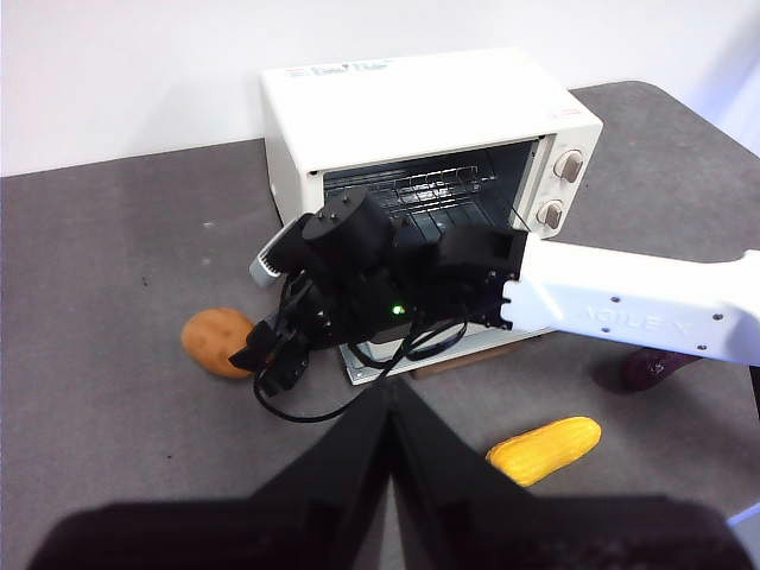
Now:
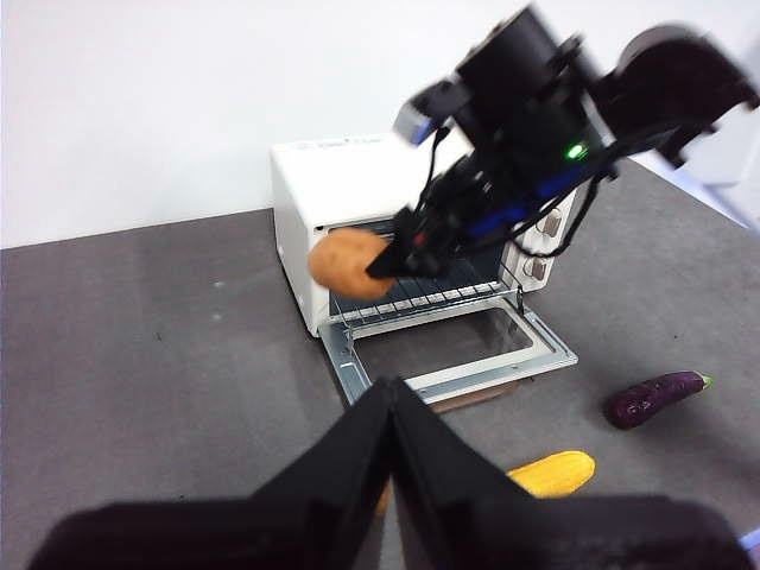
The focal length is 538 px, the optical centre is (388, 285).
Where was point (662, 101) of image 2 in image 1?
moved
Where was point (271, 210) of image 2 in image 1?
[262, 141]
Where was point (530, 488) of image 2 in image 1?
[532, 457]
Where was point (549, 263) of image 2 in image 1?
[565, 209]
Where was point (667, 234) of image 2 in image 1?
[693, 175]
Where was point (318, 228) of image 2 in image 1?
[312, 173]
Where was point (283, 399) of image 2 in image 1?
hidden
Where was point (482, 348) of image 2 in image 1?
hidden
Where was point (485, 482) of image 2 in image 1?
on the gripper
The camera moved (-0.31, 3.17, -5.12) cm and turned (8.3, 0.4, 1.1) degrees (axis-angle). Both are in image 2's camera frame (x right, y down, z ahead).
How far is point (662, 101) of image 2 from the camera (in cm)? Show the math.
In image 1: it moved, so can't triangulate
Depth by eye: about 33.9 cm
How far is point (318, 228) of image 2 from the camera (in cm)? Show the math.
In image 1: (312, 173)
Lens distortion: small
Corrected for the turn = (312, 173) rotated by (-8.3, -0.4, -1.1) degrees = (308, 254)
Parallax in y = 254 - 228 = 26 px
Pixels from centre = 254 - 285 = -31 px
Depth = (focal length * move down - pixels from centre * move ahead) / parallax = (538 * 3.17 - (-31) * (-5.12)) / 26 = (1705.46 - 158.72) / 26 = 1546.74 / 26 = 59.5 cm
